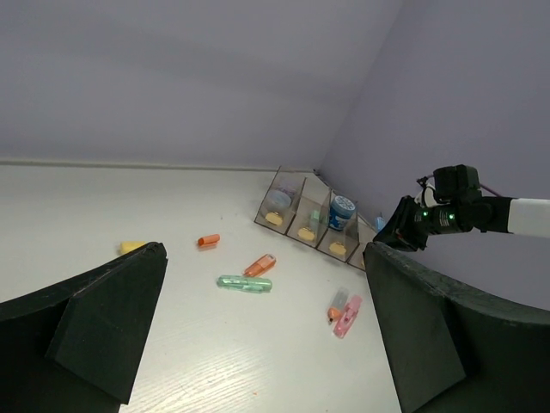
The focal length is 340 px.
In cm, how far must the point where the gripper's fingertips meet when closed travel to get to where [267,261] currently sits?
51.6

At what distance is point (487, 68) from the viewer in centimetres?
76.8

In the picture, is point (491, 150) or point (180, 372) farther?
point (491, 150)

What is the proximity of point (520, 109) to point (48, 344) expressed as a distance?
2.975 feet

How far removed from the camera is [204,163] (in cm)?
90.8

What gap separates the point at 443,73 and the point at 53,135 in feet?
2.985

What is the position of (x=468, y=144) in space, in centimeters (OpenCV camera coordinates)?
(46.6, -16.2, 81.2)

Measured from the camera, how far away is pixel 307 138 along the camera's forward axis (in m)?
1.067

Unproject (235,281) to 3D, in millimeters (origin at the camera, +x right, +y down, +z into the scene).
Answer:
(-73, 123, 591)

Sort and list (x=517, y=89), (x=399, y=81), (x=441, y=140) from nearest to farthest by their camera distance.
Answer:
(x=517, y=89) < (x=441, y=140) < (x=399, y=81)

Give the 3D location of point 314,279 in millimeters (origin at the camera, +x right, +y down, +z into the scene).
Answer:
(77, 139, 692)

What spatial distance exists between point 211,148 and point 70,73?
36.1cm

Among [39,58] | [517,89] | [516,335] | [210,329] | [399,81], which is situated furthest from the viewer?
[399,81]

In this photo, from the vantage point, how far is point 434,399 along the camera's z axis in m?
0.087

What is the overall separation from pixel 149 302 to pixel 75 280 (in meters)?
0.039

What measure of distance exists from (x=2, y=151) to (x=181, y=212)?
35.0 centimetres

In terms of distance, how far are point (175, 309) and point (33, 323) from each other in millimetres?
466

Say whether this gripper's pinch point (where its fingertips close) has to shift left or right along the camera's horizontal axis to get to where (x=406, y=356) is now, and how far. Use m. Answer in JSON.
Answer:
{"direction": "right", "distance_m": 0.046}

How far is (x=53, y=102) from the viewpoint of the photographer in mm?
626

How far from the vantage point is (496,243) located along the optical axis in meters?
0.785

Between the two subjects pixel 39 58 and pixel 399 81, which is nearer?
pixel 39 58

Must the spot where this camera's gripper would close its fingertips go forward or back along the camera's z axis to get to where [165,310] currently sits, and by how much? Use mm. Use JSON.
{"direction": "forward", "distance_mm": 350}

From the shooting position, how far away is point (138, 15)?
0.609 meters

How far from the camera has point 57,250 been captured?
0.506m

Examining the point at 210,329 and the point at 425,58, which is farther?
the point at 425,58

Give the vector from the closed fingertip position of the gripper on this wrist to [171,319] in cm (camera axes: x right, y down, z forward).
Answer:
(-14.9, 14.2, 34.1)

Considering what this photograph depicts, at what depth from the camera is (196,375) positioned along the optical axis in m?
0.439
